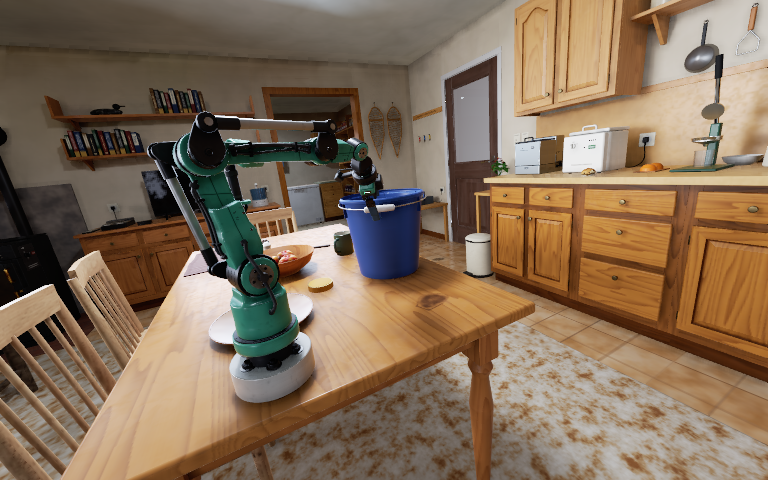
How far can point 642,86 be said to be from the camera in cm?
186.3

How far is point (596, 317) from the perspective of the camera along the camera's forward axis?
1.895 m

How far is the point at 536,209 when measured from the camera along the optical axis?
6.750 feet

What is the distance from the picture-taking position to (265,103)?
10.816 ft

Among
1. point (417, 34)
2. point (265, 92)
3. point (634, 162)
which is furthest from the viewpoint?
point (265, 92)

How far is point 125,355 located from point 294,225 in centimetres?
122.5

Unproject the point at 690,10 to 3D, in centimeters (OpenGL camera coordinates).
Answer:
(170.6, 127.8, -161.6)

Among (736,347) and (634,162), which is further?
(634,162)

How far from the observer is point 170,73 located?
2887 mm

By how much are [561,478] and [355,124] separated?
384.0 cm

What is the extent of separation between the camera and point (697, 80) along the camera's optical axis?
1.639 metres

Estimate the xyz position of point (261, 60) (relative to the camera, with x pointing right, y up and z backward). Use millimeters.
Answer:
(-1357, 1988, -3215)

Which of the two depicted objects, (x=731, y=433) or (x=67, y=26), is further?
(x=67, y=26)

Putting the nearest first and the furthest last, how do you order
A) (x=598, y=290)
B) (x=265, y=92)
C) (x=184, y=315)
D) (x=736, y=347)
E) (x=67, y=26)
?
(x=184, y=315), (x=736, y=347), (x=598, y=290), (x=67, y=26), (x=265, y=92)

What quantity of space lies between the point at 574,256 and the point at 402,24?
2584mm

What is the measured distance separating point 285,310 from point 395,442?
3.329 feet

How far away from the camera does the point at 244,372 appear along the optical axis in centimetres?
49.1

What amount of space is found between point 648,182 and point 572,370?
101.0cm

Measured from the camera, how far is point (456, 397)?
138.7cm

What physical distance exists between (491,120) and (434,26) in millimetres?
1093

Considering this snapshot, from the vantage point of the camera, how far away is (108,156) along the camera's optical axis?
2643mm

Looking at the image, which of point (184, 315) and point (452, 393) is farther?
point (452, 393)

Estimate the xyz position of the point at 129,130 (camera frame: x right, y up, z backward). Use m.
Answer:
(-2.477, 1.066, -2.826)
